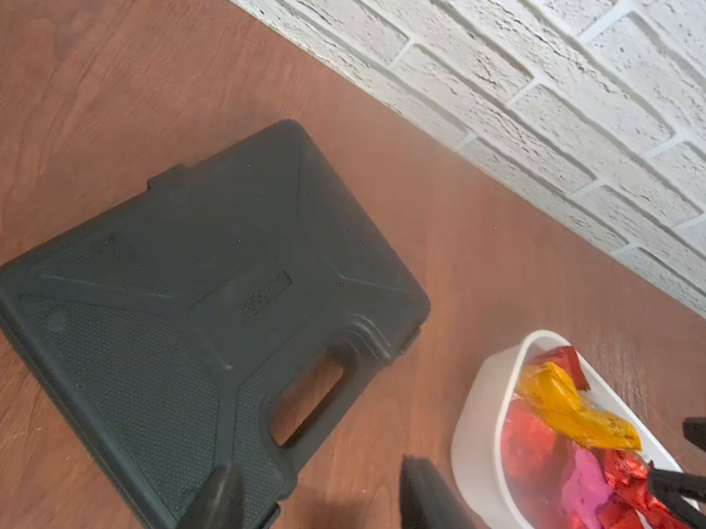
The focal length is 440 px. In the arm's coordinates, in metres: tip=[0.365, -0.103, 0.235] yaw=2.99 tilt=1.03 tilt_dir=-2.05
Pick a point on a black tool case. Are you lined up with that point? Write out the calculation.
Black tool case: pixel (169, 313)
Where the gripper would land if lowered straight down: (174, 474)
Error right in the picture ≈ -0.016 m
Error up in the picture ≈ 0.076 m
Picture right, in the arm's axes = (cos(yaw), sin(yaw)) = (cos(2.99), sin(2.99)) = (-0.989, 0.151)
Picture up, in the arm's axes = (-sin(yaw), cos(yaw)) = (-0.151, -0.989)
Move = error right × picture right + error up × picture up = -0.016 × (-0.989, 0.151) + 0.076 × (-0.151, -0.989) = (0.004, -0.078) m
Goal = tip + move = (0.365, -0.103) + (0.004, -0.078) = (0.369, -0.181) m
Distance to move = √(0.004² + (-0.078)²) = 0.078 m
Lined up (within 0.02 m)? 0.078 ≥ 0.02, so no
